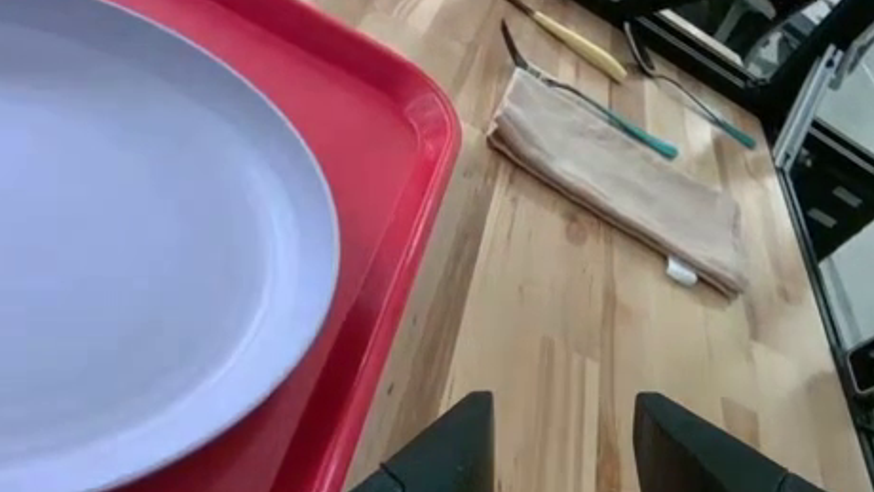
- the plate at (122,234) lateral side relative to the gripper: left
